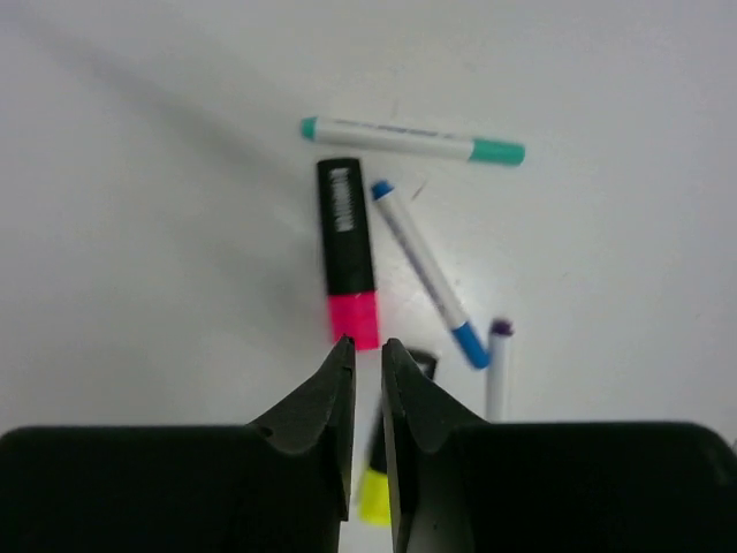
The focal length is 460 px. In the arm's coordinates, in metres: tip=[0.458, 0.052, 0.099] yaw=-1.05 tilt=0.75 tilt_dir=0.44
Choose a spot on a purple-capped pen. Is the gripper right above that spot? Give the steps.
Purple-capped pen: at (495, 373)
Spot straight below the gripper: (357, 303)
Offset right in the image ≈ 0.083 m
Offset up in the image ≈ -0.046 m
Image right, in the arm's axes = (cos(yaw), sin(yaw)) = (cos(-1.05), sin(-1.05)) = (0.498, -0.867)
Image up, in the arm's axes = (-sin(yaw), cos(yaw)) = (0.867, 0.498)
Move = offset right × image right + offset up × image up = 0.083 × (0.498, -0.867) + (-0.046) × (0.867, 0.498) = (0.001, -0.095) m
Goal = tip + move = (0.458, 0.052) + (0.001, -0.095) = (0.459, -0.043) m
Distance to move = √(0.001² + (-0.095)²) = 0.095 m
Lined up (within 0.02 m)? 0.095 ≥ 0.02, so no
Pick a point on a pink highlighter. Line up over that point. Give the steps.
Pink highlighter: at (348, 257)
Spot straight below the gripper: (357, 303)
Offset right in the image ≈ -0.004 m
Offset up in the image ≈ 0.025 m
Image right, in the arm's axes = (cos(yaw), sin(yaw)) = (cos(-1.05), sin(-1.05)) = (0.498, -0.867)
Image up, in the arm's axes = (-sin(yaw), cos(yaw)) = (0.867, 0.498)
Move = offset right × image right + offset up × image up = -0.004 × (0.498, -0.867) + 0.025 × (0.867, 0.498) = (0.020, 0.016) m
Goal = tip + move = (0.458, 0.052) + (0.020, 0.016) = (0.478, 0.068) m
Distance to move = √(0.020² + 0.016²) = 0.026 m
Lined up already (within 0.02 m)? 0.026 ≥ 0.02, so no
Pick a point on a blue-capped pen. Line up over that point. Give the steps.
Blue-capped pen: at (426, 271)
Spot straight below the gripper: (357, 303)
Offset right in the image ≈ 0.040 m
Offset up in the image ≈ 0.016 m
Image right, in the arm's axes = (cos(yaw), sin(yaw)) = (cos(-1.05), sin(-1.05)) = (0.498, -0.867)
Image up, in the arm's axes = (-sin(yaw), cos(yaw)) = (0.867, 0.498)
Move = offset right × image right + offset up × image up = 0.040 × (0.498, -0.867) + 0.016 × (0.867, 0.498) = (0.034, -0.027) m
Goal = tip + move = (0.458, 0.052) + (0.034, -0.027) = (0.492, 0.025) m
Distance to move = √(0.034² + (-0.027)²) = 0.043 m
Lined up already (within 0.02 m)? 0.043 ≥ 0.02, so no
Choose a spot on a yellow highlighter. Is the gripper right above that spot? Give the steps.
Yellow highlighter: at (374, 494)
Spot straight below the gripper: (357, 303)
Offset right in the image ≈ 0.009 m
Offset up in the image ≈ -0.116 m
Image right, in the arm's axes = (cos(yaw), sin(yaw)) = (cos(-1.05), sin(-1.05)) = (0.498, -0.867)
Image up, in the arm's axes = (-sin(yaw), cos(yaw)) = (0.867, 0.498)
Move = offset right × image right + offset up × image up = 0.009 × (0.498, -0.867) + (-0.116) × (0.867, 0.498) = (-0.096, -0.066) m
Goal = tip + move = (0.458, 0.052) + (-0.096, -0.066) = (0.362, -0.014) m
Distance to move = √((-0.096)² + (-0.066)²) = 0.116 m
Lined up (within 0.02 m)? 0.116 ≥ 0.02, so no
